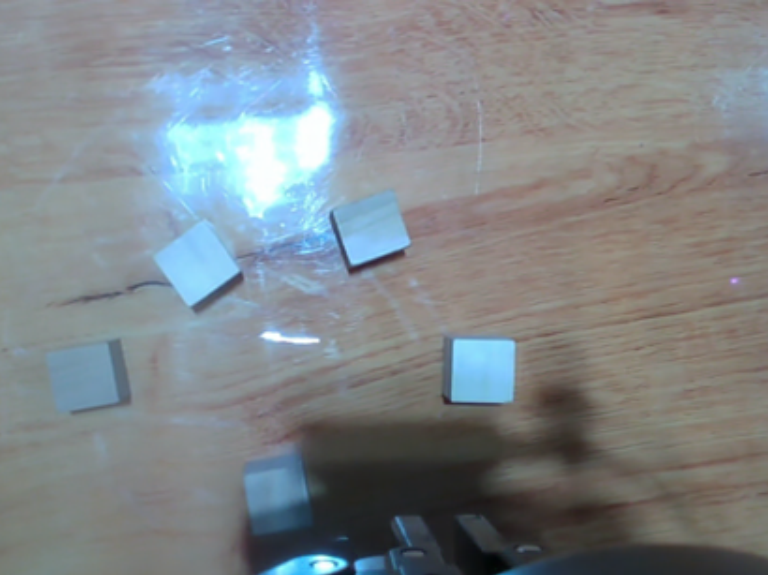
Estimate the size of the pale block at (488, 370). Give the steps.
Actual size ≈ 3.2 cm
Edge pixels: (444, 370), (514, 370)
Size in the image = 514 - 444 = 70 px
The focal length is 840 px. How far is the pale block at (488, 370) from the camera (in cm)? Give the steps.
Depth = focal length * actual size / size in the image = 840 * 3.2 / 70 = 38.4 cm
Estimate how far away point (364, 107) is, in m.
0.42
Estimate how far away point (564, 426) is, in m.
0.43
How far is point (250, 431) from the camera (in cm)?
43.1
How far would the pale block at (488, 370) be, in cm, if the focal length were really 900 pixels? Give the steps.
Depth = focal length * actual size / size in the image = 900 * 3.2 / 70 = 41.1 cm
